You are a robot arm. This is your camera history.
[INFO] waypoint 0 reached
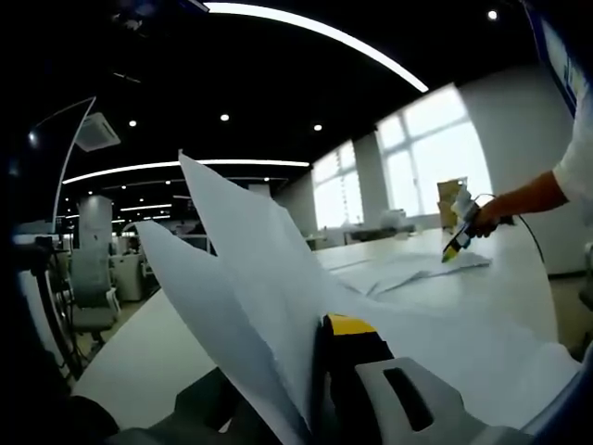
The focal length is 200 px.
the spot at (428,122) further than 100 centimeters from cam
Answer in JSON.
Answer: {"result": true}
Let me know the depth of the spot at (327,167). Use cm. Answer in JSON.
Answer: {"result_cm": 455}
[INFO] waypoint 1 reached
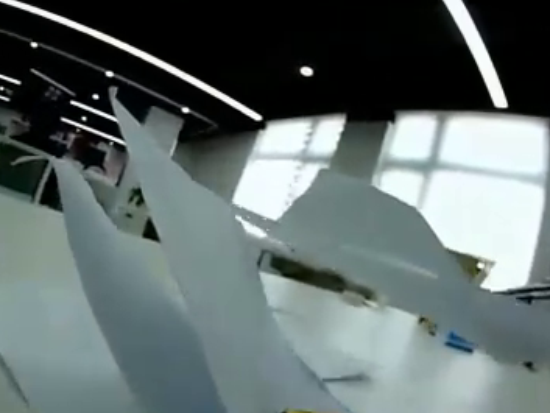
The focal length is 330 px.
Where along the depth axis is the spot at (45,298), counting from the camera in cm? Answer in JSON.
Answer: {"result_cm": 25}
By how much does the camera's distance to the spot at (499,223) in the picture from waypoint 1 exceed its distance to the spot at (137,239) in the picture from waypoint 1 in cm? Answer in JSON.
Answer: {"result_cm": 124}
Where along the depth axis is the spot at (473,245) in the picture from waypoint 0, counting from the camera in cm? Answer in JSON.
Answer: {"result_cm": 55}
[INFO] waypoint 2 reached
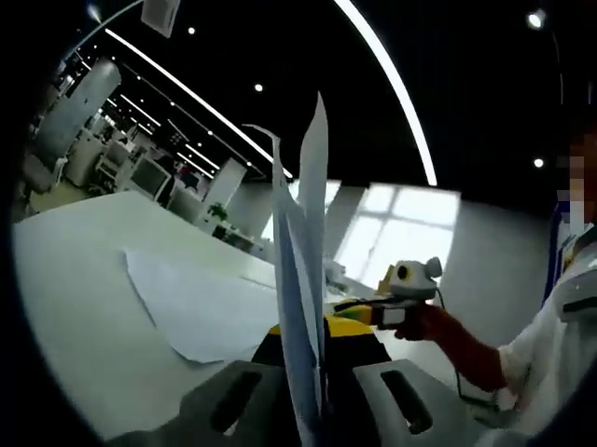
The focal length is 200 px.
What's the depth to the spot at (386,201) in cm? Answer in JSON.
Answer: {"result_cm": 321}
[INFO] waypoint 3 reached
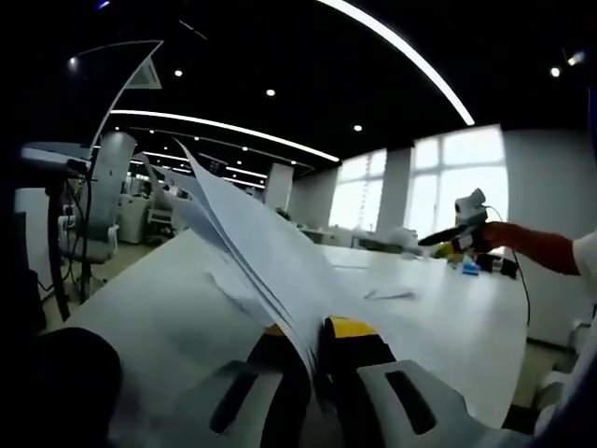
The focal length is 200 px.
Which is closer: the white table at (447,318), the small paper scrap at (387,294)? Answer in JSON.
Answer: {"result": "white table"}
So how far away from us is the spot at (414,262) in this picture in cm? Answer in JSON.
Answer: {"result_cm": 113}
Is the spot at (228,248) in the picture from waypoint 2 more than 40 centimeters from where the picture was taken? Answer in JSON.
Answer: {"result": true}
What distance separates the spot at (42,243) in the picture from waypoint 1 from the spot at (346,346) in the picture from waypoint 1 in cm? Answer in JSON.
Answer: {"result_cm": 53}
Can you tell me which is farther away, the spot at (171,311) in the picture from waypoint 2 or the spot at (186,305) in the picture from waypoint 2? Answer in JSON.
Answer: {"result": "spot at (186,305) in the picture from waypoint 2"}
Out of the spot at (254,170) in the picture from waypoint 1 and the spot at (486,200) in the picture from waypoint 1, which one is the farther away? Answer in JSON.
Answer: {"result": "spot at (254,170) in the picture from waypoint 1"}
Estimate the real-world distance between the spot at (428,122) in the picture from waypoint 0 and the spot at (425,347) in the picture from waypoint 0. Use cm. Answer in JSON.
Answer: {"result_cm": 310}
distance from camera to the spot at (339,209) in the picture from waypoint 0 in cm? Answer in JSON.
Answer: {"result_cm": 427}
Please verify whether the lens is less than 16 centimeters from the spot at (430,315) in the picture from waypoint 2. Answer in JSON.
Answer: {"result": false}
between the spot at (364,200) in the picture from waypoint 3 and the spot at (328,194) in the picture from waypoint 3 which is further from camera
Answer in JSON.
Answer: {"result": "spot at (328,194) in the picture from waypoint 3"}
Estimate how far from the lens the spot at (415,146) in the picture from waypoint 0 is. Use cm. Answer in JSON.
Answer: {"result_cm": 253}
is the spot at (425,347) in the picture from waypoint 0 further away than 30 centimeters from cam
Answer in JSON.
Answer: {"result": false}
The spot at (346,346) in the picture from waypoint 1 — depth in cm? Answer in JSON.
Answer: {"result_cm": 50}
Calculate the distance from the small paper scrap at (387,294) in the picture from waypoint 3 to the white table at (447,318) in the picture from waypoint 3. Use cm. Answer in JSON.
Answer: {"result_cm": 14}
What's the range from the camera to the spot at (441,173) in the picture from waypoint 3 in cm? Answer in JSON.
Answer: {"result_cm": 253}
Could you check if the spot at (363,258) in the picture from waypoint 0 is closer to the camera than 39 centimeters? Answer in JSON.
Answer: {"result": false}
